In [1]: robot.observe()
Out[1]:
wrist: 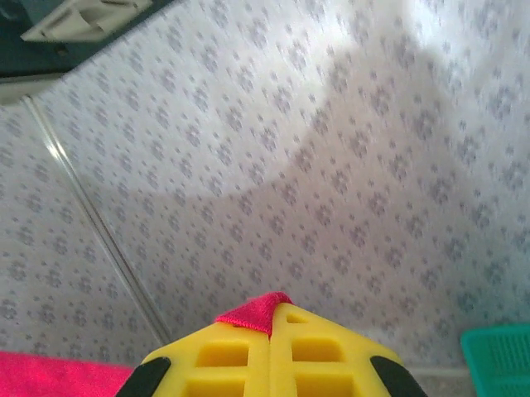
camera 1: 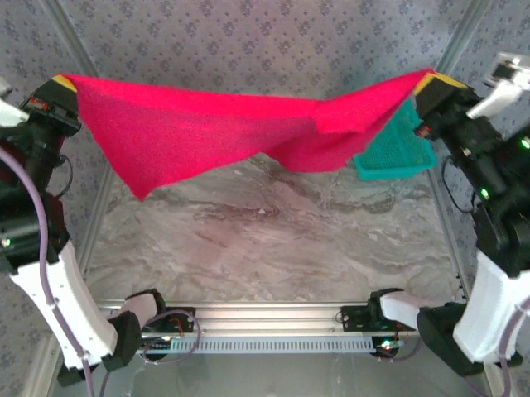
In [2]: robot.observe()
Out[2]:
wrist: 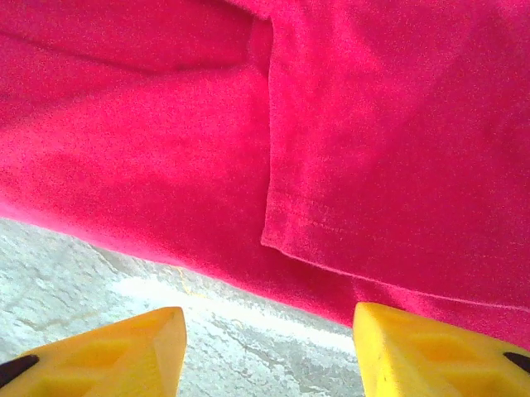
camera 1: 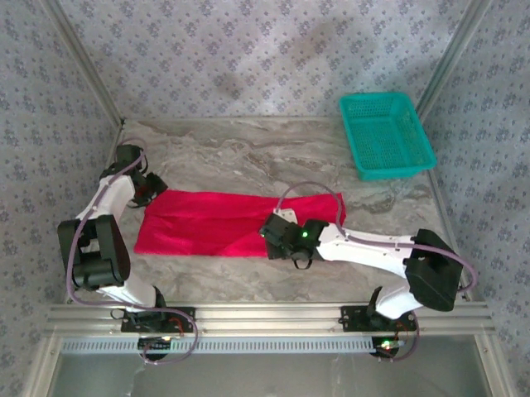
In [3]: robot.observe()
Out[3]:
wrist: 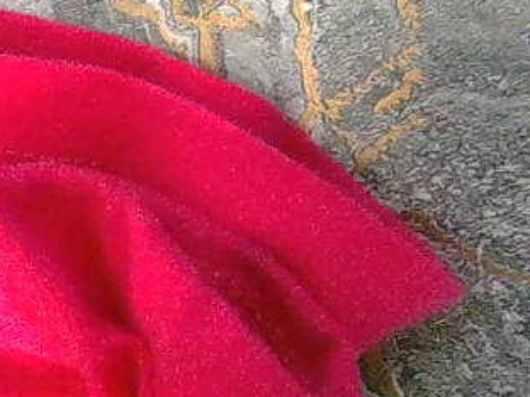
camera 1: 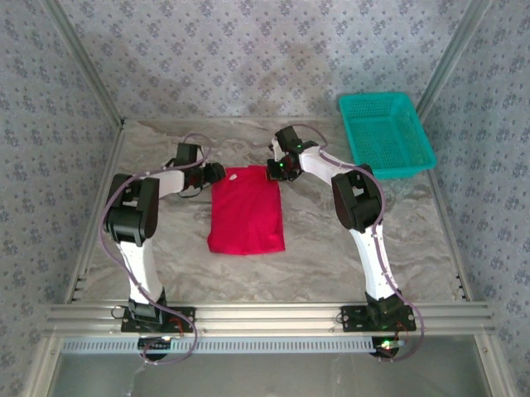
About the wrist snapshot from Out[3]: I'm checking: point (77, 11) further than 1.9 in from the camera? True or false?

true

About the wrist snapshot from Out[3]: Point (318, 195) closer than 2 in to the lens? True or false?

false

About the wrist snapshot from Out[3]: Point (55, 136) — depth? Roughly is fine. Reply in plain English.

The depth of point (55, 136) is 3 in.

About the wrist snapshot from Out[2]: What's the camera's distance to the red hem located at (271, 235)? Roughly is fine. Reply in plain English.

The red hem located at (271, 235) has a depth from the camera of 6 in.

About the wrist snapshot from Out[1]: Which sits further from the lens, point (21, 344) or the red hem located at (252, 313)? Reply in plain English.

Out of the red hem located at (252, 313) and point (21, 344), the one further from the camera is point (21, 344).

